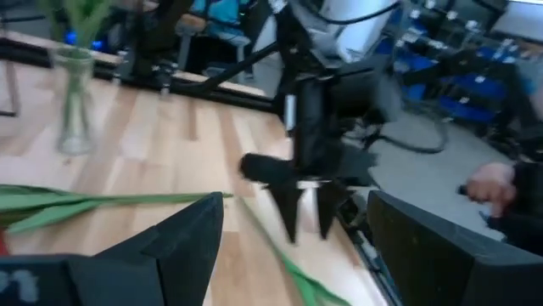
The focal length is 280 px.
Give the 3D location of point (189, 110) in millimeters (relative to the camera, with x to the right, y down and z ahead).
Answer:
(-197, -107, 647)

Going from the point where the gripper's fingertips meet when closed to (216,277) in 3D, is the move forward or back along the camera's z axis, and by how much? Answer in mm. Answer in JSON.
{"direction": "forward", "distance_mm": 205}

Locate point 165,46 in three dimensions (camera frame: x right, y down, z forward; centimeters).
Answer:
(-24.4, -24.6, 61.5)

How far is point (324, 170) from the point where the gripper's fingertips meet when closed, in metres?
0.207

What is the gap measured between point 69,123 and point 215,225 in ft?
1.342

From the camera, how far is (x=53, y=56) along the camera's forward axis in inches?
13.46

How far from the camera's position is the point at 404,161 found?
10.754 ft

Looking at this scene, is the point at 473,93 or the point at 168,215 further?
the point at 473,93

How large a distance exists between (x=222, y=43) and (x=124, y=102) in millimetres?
1729

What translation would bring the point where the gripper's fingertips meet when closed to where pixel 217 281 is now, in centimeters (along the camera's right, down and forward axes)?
(-7.3, 12.4, 20.1)

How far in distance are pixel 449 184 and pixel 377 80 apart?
3.484 meters

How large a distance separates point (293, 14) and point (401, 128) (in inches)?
168.17

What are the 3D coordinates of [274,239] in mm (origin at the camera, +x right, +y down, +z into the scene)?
(2, 120, 394)

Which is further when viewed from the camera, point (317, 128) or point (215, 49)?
point (215, 49)

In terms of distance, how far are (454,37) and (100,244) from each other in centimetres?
624.6

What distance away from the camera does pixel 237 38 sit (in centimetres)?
206.4

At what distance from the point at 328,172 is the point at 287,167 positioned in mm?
47

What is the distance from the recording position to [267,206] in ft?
1.473

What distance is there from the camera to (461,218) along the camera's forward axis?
2.572 metres

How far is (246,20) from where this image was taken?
79.16 inches

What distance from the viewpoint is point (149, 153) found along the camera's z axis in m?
0.464

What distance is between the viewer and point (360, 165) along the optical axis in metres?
0.310

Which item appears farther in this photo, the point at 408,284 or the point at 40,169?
the point at 40,169

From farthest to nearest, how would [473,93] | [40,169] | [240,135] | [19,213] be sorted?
[473,93]
[240,135]
[40,169]
[19,213]

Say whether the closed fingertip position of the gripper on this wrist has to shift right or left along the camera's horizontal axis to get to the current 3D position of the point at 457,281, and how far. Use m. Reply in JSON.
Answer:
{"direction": "right", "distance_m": 0.032}

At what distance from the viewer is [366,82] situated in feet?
0.972

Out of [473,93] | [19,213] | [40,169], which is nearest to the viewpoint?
[19,213]
